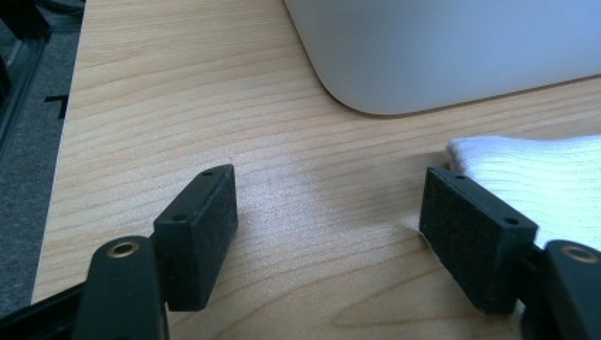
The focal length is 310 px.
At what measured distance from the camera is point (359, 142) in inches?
5.00

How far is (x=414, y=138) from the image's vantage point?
12.9cm

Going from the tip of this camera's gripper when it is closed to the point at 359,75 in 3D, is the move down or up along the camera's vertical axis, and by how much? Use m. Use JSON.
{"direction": "up", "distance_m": 0.042}

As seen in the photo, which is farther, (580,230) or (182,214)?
(580,230)

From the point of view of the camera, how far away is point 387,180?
11.9cm

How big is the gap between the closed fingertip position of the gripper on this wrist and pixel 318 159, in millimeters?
15

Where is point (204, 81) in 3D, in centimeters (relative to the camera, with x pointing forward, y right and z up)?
(14.1, -4.5, 4.2)

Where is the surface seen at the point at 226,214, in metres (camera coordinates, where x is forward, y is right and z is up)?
(0.082, -0.020, -0.011)

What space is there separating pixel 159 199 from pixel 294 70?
0.084 m

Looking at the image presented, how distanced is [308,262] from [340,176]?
0.036 meters

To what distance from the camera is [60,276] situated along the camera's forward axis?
9.7cm

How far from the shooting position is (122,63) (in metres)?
0.145

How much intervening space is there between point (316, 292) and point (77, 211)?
89mm

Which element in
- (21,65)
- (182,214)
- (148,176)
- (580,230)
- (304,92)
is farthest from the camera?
(21,65)

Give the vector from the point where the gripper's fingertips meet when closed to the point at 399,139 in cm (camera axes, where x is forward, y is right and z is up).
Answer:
(1.6, 3.2, 1.9)

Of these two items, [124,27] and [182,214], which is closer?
[182,214]

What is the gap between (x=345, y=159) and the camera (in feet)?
0.402

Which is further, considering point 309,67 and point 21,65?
point 21,65

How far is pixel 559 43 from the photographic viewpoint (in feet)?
0.379

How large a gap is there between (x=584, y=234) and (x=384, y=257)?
0.059 metres

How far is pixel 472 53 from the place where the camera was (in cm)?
10.8

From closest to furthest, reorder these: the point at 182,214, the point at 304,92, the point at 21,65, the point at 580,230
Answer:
the point at 182,214 → the point at 580,230 → the point at 304,92 → the point at 21,65

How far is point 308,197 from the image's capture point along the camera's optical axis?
11.4 cm

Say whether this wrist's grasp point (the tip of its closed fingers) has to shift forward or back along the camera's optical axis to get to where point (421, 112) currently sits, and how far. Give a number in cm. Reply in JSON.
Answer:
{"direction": "forward", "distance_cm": 2.4}

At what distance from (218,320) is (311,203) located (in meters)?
0.049

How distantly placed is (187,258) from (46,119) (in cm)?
118.0

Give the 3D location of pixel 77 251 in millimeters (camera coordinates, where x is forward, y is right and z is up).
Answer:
(101, -75, -27)
